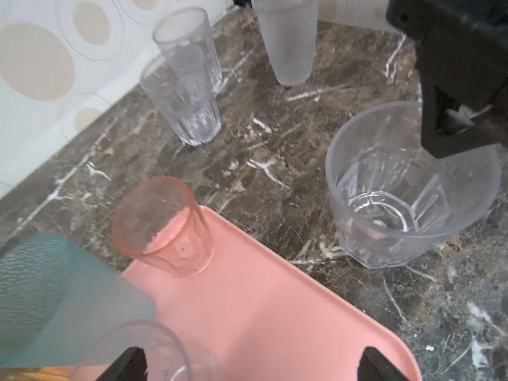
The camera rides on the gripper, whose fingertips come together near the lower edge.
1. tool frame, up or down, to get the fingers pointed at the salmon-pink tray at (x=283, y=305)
The gripper should go down.
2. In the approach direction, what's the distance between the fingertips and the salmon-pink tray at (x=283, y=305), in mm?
Around 111 millimeters to go.
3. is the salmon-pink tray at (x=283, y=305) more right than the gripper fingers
yes
